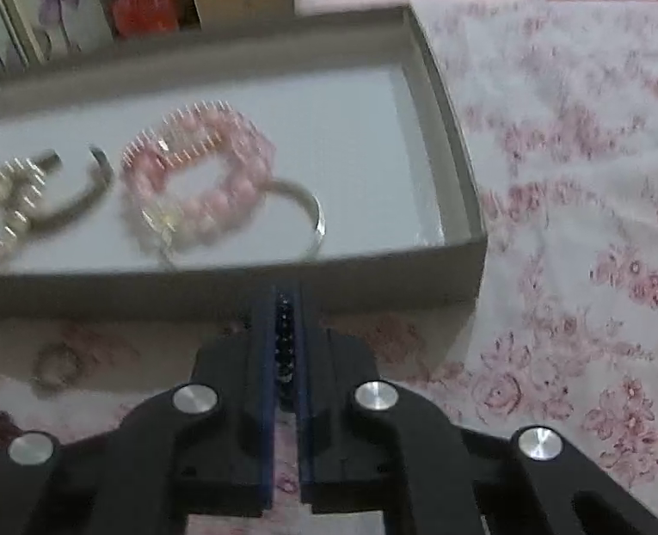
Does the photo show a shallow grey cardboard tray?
yes
